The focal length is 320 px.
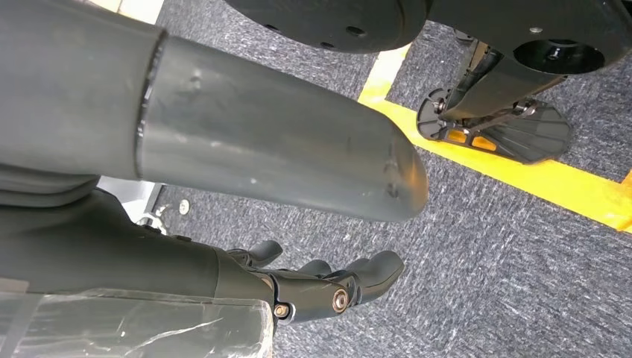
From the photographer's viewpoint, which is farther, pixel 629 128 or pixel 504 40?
pixel 629 128

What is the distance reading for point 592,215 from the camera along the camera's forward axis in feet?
1.768

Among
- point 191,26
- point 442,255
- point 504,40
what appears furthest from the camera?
point 191,26

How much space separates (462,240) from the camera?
653mm

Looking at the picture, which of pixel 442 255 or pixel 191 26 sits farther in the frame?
pixel 191 26

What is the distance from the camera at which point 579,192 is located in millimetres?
553

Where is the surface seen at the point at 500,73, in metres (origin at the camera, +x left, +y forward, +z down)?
(-0.179, 0.308, -0.106)

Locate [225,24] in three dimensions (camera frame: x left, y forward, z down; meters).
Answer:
(0.337, 1.201, -0.596)

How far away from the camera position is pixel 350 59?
0.861 m

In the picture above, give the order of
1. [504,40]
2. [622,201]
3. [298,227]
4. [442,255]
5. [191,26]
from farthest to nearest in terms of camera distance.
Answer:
[191,26], [298,227], [442,255], [622,201], [504,40]

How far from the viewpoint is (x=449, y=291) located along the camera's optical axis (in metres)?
0.656

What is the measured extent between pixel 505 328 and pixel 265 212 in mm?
655

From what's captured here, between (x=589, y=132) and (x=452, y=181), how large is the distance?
240 millimetres

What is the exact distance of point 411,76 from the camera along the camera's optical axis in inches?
29.85

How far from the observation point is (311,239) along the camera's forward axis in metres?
0.865

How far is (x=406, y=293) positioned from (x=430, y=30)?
23.80 inches

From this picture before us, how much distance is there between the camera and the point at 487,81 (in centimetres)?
34.0

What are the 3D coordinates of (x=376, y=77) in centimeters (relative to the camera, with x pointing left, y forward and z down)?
(-15.6, 81.1, -26.9)

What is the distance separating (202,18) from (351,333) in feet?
4.209

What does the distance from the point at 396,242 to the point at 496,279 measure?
210 mm

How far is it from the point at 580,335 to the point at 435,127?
0.442 metres

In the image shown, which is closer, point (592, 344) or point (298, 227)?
point (592, 344)

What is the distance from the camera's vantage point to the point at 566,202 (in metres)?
0.561
